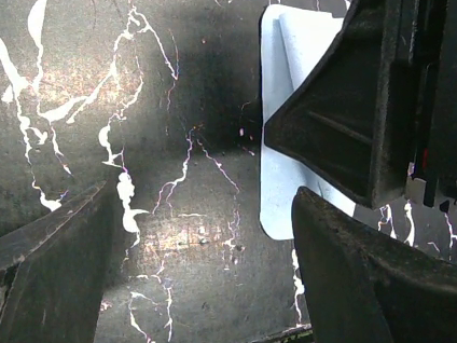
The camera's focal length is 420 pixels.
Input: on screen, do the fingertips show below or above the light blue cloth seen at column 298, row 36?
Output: The fingertips appear below the light blue cloth seen at column 298, row 36 in the photo.
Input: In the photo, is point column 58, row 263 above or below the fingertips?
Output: In the photo, point column 58, row 263 is below the fingertips.
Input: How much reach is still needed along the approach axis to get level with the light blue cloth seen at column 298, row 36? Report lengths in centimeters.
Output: About 12.9 centimeters along the axis.
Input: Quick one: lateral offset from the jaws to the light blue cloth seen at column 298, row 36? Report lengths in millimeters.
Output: Around 55 millimeters to the right.
